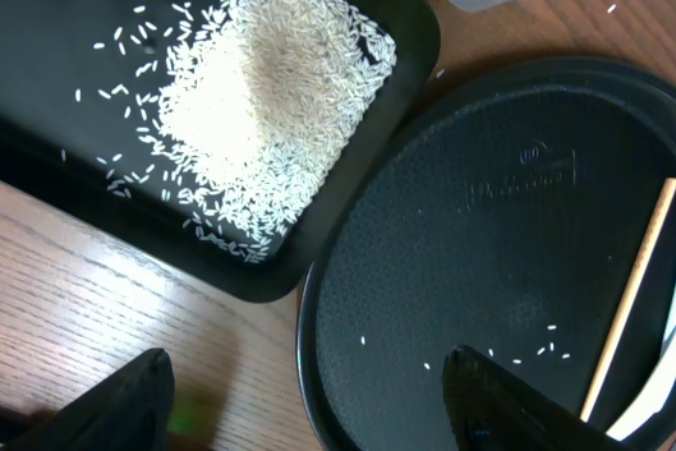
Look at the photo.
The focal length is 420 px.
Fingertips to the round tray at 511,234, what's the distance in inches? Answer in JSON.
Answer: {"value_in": 9.9}
